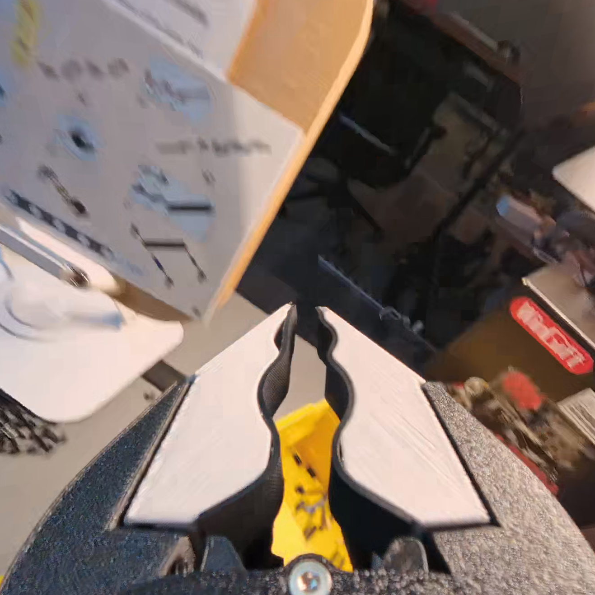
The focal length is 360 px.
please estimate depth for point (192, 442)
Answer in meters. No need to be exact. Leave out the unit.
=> 0.08
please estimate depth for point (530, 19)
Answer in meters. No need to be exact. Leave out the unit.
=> 0.25
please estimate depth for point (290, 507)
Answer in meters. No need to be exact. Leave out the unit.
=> 0.32
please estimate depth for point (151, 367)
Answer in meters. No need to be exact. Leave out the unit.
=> 0.38
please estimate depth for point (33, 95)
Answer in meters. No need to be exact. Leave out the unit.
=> 0.22
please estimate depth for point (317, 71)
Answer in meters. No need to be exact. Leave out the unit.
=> 0.20
